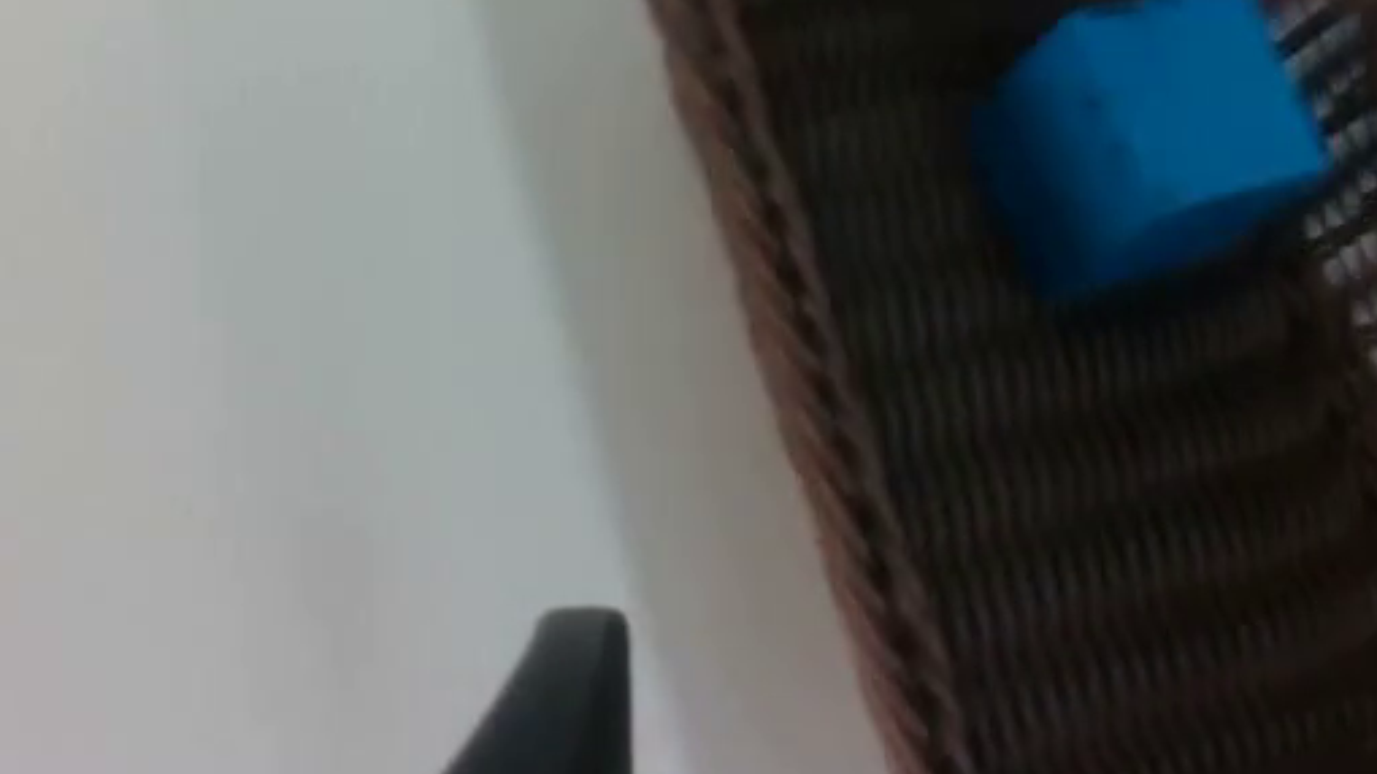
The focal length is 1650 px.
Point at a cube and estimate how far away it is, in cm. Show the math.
Pixel: (1151, 136)
Opposite edges: (993, 218), (1287, 62)
Size in pixels = sqrt((1287 - 993)**2 + (218 - 62)**2) = 333 px
Real size ~ 7.4 cm
Distance from the camera = focal length * real size / size in pixels = 1650 * 7.4 / 333 = 36.7 cm
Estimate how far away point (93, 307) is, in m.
0.353
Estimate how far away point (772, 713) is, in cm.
35.7
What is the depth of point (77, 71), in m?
0.370
